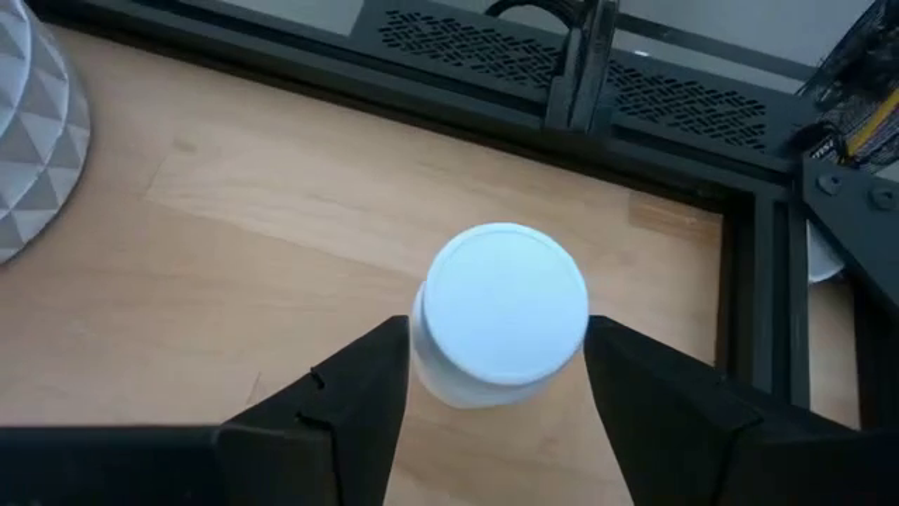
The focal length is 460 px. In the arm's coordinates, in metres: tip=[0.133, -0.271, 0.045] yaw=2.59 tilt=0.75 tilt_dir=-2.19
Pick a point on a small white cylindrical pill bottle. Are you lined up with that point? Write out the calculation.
Small white cylindrical pill bottle: pixel (507, 304)
Going straight down, the gripper lands at: (494, 332)
Gap right in the image: about 0.000 m
Gap up in the image: about 0.002 m
Image right, in the arm's axes = (cos(yaw), sin(yaw)) = (cos(2.59), sin(2.59)) = (-0.852, 0.524)
Image up, in the arm's axes = (-sin(yaw), cos(yaw)) = (-0.524, -0.852)
Move = gap right * image right + gap up * image up = 0.000 * (-0.852, 0.524) + 0.002 * (-0.524, -0.852) = (-0.001, -0.002) m
New position = tip + move = (0.133, -0.271) + (-0.001, -0.002) = (0.132, -0.273) m
Length of the move = sqrt((-0.001)^2 + (-0.002)^2) = 0.002 m
Lined up (within 0.02 m)? 0.002 < 0.02, so yes
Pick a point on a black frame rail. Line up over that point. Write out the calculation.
Black frame rail: pixel (563, 148)
Going straight down, the gripper lands at: (494, 332)
Gap right in the image: about 0.036 m
Gap up in the image: about 0.082 m
Image right, in the arm's axes = (cos(yaw), sin(yaw)) = (cos(2.59), sin(2.59)) = (-0.852, 0.524)
Image up, in the arm's axes = (-sin(yaw), cos(yaw)) = (-0.524, -0.852)
Move = gap right * image right + gap up * image up = 0.036 * (-0.852, 0.524) + 0.082 * (-0.524, -0.852) = (-0.074, -0.051) m
New position = tip + move = (0.133, -0.271) + (-0.074, -0.051) = (0.059, -0.322) m
Length of the move = sqrt((-0.074)^2 + (-0.051)^2) = 0.090 m
Lined up before moving (within 0.02 m)? 0.090 >= 0.02, so no
